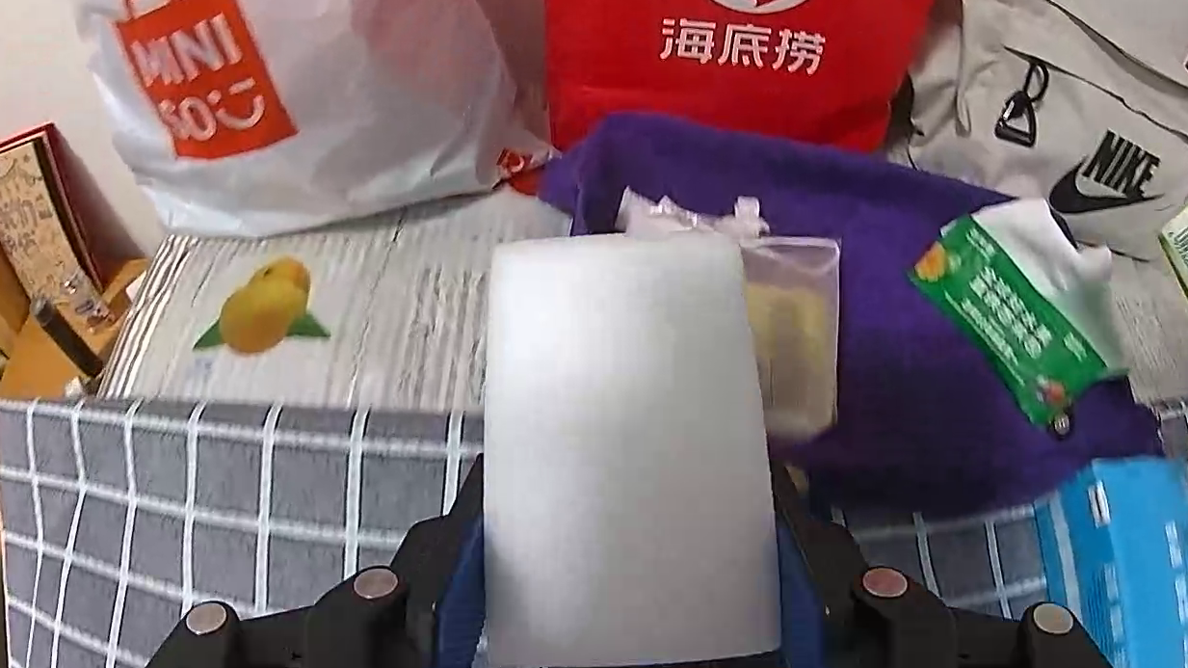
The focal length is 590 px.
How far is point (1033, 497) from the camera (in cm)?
24.1
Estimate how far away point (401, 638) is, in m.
0.069
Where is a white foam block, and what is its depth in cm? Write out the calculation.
Location: (627, 449)
Endpoints: (485, 454), (766, 445)
Apparent span = √((766 - 485)² + (454 - 445)²) = 281 px
True span ≈ 5.0 cm
Depth = focal length · true span / apparent span = 590 · 5.0 / 281 = 10.5 cm
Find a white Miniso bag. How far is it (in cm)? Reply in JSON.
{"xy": [251, 15], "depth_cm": 18.3}
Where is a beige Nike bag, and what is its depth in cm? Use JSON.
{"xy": [1063, 122], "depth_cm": 31.7}
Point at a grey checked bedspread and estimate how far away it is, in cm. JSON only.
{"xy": [204, 517], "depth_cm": 20.5}
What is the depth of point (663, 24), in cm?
30.3
